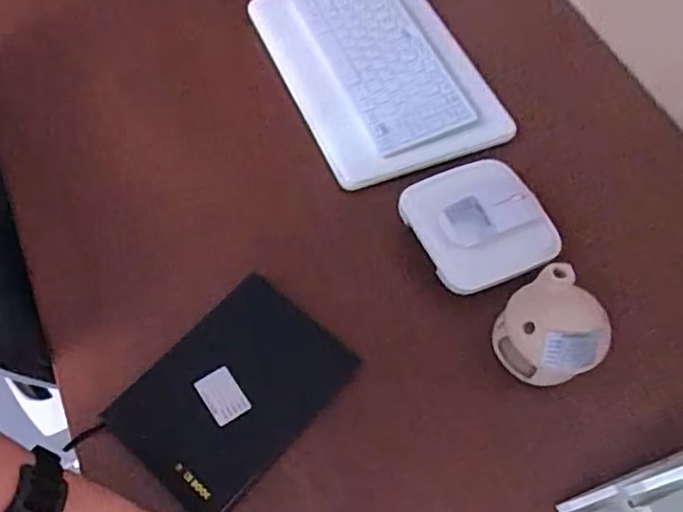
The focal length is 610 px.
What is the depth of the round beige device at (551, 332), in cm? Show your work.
Opposite edges: (505, 369), (595, 297)
True size ≈ 10.9 cm
Size in pixels = √((595 - 505)² + (369 - 297)²) = 115 px
Depth = focal length × true size / size in pixels = 610 × 10.9 / 115 = 57.8 cm
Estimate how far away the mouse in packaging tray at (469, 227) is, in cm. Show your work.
Opposite edges: (446, 170), (513, 279)
True size ≈ 13.3 cm
Size in pixels = √((513 - 446)² + (279 - 170)²) = 128 px
Depth = focal length × true size / size in pixels = 610 × 13.3 / 128 = 63.4 cm
